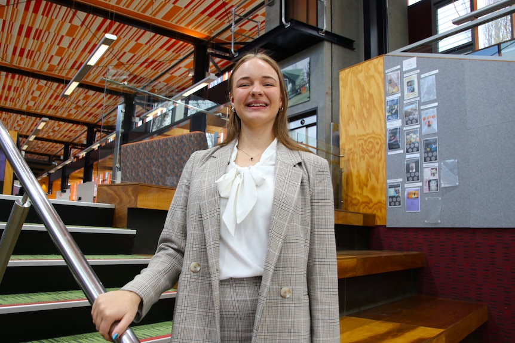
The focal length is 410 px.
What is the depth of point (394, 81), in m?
3.994
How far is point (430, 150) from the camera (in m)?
3.605
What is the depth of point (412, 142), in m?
3.746
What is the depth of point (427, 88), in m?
3.697
